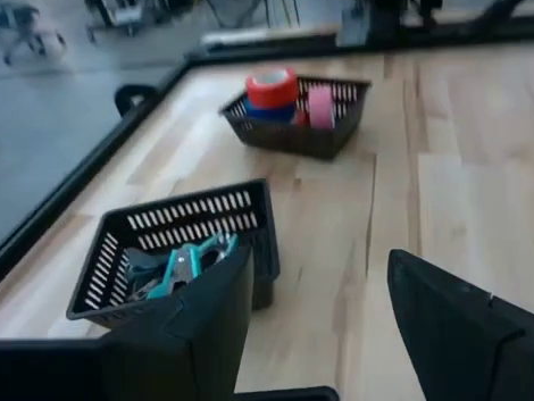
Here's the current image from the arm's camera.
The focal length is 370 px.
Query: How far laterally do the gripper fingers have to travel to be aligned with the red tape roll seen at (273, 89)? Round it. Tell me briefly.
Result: 0.03 m to the left, more or less.
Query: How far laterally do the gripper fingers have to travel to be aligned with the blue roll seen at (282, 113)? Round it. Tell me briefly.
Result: 0.02 m to the left, more or less.
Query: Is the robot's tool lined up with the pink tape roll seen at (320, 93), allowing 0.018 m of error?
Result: no
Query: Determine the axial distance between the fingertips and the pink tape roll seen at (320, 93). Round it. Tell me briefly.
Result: Around 0.33 m forward.
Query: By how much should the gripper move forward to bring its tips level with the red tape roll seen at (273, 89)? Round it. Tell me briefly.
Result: About 0.36 m, forward only.
